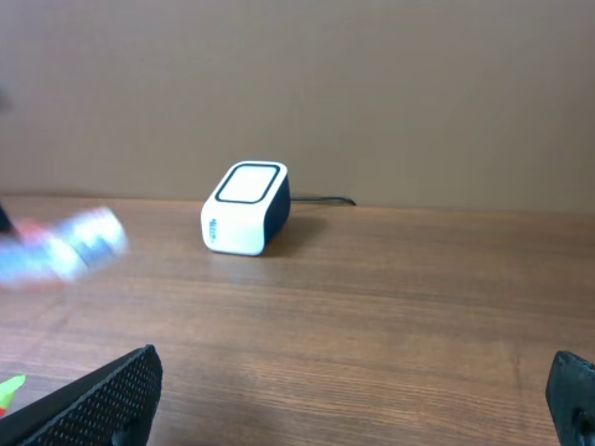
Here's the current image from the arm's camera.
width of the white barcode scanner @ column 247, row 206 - 112mm
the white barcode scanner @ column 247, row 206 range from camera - 501mm
